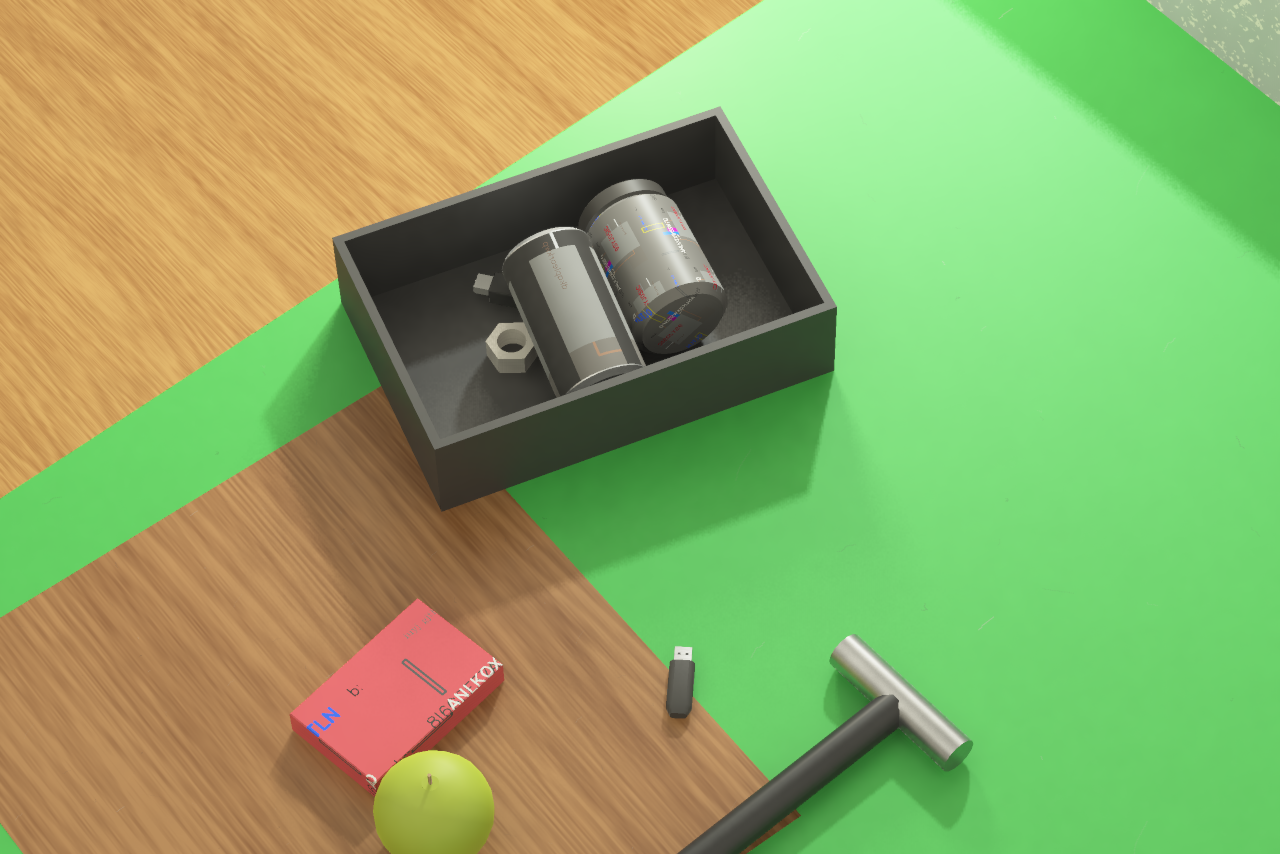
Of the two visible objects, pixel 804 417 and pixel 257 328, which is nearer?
pixel 804 417

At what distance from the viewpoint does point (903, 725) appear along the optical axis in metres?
2.34

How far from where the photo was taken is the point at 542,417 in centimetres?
242.3

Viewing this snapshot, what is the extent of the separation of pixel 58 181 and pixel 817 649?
1.49 m

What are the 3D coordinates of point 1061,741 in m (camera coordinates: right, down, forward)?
(0.279, 0.208, 2.347)

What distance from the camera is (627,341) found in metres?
2.47

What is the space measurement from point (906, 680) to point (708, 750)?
139 mm

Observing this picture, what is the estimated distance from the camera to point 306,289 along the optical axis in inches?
139.65

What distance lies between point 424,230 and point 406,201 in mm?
1084

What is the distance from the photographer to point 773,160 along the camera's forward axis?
264.0 centimetres

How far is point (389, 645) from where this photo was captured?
7.788 ft

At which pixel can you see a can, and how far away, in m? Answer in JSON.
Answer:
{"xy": [570, 310], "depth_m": 2.465}

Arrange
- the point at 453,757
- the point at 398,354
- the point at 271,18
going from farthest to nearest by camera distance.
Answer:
the point at 271,18 > the point at 398,354 > the point at 453,757

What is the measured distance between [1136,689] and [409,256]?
60.7 centimetres

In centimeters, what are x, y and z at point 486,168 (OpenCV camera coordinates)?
(-15.7, -26.5, 363.4)

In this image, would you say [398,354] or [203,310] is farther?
[203,310]

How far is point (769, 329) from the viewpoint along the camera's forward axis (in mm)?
2455

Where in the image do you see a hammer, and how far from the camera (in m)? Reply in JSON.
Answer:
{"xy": [841, 748], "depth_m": 2.319}

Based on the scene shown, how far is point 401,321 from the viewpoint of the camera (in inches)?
100.58
